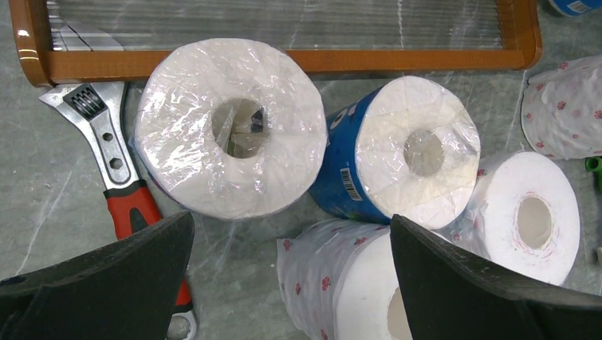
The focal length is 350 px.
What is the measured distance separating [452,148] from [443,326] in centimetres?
17.9

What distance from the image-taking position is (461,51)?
14.50 inches

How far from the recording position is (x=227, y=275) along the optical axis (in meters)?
0.290

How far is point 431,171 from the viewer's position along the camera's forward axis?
0.797 ft

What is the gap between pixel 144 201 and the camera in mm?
259

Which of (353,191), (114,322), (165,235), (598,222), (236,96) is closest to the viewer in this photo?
(114,322)

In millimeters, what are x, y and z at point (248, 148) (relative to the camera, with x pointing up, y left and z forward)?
(12, 30, 200)

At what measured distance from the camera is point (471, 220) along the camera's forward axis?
25.1cm

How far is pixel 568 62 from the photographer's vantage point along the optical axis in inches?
15.67

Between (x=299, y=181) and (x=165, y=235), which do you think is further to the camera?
(x=299, y=181)

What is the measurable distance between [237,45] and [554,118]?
14.91 inches

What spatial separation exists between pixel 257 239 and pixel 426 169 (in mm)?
153

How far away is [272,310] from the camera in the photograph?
0.988 ft

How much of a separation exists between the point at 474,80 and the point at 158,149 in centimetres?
37.2

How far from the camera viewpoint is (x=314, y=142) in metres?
0.211

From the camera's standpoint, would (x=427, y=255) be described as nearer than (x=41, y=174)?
Yes

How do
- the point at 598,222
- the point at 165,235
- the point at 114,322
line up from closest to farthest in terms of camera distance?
the point at 114,322 → the point at 165,235 → the point at 598,222

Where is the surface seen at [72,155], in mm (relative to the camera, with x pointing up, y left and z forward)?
(11, 170, 257)

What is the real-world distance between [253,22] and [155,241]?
10.03 inches

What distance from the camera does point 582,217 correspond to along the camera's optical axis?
1.500 feet

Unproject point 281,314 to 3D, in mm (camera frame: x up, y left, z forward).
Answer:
(-129, 17, 304)

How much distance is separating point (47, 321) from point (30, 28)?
231 mm

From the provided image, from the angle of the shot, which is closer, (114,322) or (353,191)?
(114,322)
